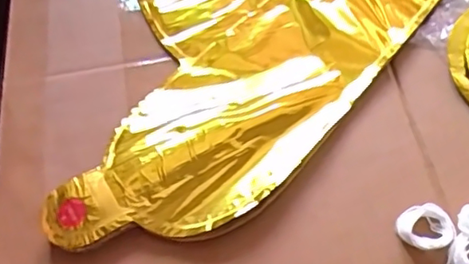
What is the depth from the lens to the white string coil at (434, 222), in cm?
31.8
